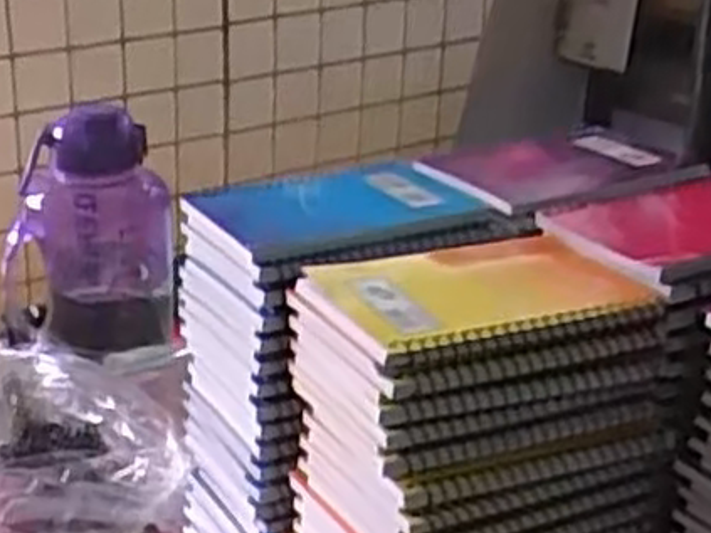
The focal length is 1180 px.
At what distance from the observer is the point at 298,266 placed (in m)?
0.537

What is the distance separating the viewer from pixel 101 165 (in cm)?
90.8

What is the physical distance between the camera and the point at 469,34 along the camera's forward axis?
1.300 meters

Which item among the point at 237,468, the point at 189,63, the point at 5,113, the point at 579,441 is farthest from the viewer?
the point at 189,63

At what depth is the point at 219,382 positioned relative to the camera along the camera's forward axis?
0.592 m

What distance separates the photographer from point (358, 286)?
523mm

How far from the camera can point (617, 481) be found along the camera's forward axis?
535mm

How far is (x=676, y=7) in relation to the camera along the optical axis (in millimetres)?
1279

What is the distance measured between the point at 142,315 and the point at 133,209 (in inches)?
4.08

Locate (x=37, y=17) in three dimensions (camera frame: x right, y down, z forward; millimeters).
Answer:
(-275, -218, 1002)

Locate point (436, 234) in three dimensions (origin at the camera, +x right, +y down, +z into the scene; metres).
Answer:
(0.037, -0.015, 0.581)

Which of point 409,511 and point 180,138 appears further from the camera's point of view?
point 180,138

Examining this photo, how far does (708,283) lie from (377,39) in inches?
30.07

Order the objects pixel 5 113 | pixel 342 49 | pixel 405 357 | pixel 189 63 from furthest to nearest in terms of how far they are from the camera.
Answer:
1. pixel 342 49
2. pixel 189 63
3. pixel 5 113
4. pixel 405 357

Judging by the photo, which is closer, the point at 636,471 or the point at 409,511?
the point at 409,511

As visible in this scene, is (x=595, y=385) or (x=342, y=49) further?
(x=342, y=49)

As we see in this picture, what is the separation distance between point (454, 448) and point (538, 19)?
91.5cm

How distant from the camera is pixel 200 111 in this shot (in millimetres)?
1151

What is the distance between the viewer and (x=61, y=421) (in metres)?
0.802

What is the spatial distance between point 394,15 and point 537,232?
2.347 ft

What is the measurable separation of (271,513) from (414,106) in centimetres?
77.5

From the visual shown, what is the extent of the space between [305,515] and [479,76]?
0.841 metres

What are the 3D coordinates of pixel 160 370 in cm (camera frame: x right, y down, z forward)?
(-15.2, 8.2, 91.7)
